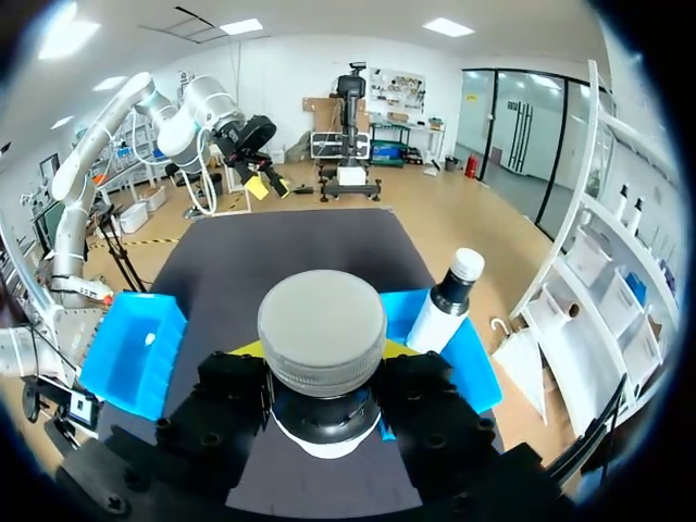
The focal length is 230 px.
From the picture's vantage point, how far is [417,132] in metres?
3.787

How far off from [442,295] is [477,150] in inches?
176.14

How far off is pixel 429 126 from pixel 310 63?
2487 mm

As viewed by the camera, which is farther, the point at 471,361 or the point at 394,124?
the point at 394,124

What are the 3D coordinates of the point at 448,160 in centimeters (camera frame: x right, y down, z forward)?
(212.3, -176.8, 368.1)

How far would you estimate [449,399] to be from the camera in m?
0.059

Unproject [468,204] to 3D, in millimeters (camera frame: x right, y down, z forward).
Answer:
(1742, -652, 2610)

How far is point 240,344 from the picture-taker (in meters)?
0.357

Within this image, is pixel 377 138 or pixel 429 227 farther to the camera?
pixel 377 138

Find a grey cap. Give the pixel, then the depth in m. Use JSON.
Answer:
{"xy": [323, 330], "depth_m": 0.061}

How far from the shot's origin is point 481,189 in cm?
311.0

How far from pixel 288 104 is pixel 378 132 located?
1657mm

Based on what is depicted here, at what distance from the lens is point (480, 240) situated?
199.4 centimetres

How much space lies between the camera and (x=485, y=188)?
10.385ft

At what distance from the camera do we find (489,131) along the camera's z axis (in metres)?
2.873

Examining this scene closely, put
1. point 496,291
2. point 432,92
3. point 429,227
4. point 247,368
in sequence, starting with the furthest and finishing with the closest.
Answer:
point 432,92, point 429,227, point 496,291, point 247,368

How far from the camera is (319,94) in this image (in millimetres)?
3264

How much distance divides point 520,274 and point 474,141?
10.098 ft
